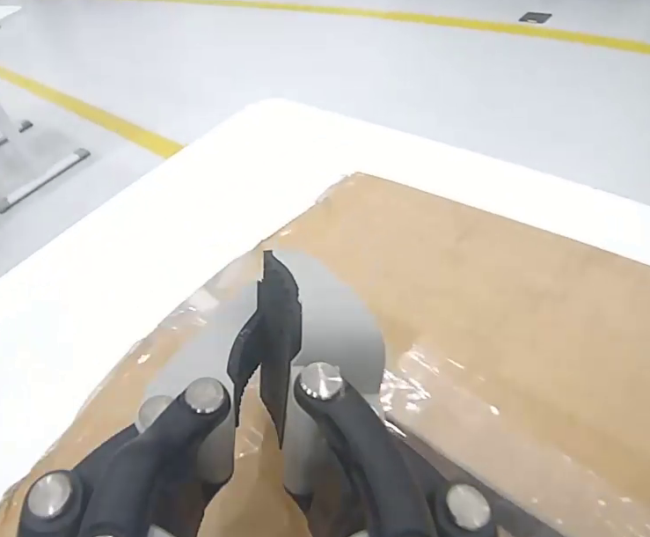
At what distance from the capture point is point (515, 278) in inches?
6.95

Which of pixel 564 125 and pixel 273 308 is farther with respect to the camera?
pixel 564 125

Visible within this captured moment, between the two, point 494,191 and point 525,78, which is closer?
point 494,191

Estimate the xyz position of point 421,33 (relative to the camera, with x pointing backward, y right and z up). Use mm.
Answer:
(-2204, 481, 1195)

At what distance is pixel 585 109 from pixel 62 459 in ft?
6.239

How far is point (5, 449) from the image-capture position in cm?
32.6

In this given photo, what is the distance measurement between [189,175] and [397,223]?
0.423 meters

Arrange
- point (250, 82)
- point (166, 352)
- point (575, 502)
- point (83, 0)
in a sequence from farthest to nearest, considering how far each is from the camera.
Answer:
point (83, 0) → point (250, 82) → point (166, 352) → point (575, 502)

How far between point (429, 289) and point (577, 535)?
94 millimetres

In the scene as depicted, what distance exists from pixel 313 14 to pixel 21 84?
2.040 meters

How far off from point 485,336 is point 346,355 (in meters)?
0.083

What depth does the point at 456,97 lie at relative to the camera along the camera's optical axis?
5.777ft

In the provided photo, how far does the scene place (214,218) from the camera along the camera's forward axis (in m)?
0.491

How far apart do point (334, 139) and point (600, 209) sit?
12.17 inches

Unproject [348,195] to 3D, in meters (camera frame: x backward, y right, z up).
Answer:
(-0.227, 0.011, 0.039)

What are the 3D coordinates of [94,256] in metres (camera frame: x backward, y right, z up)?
(-0.473, -0.278, 0.016)

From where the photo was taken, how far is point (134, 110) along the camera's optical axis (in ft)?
6.849

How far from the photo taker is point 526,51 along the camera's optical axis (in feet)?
6.379

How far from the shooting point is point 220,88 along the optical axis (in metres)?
2.119

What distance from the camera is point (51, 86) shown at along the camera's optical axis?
2.517 m

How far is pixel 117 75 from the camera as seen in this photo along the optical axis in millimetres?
2458

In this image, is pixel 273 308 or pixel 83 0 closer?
pixel 273 308

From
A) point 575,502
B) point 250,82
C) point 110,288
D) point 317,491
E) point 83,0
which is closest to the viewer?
point 317,491
